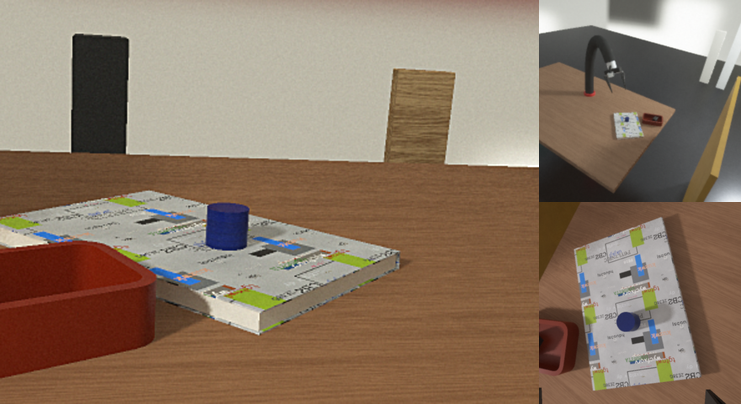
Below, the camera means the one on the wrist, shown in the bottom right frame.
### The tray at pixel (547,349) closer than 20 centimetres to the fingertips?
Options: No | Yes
No

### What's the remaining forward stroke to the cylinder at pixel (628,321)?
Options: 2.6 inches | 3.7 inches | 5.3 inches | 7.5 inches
7.5 inches

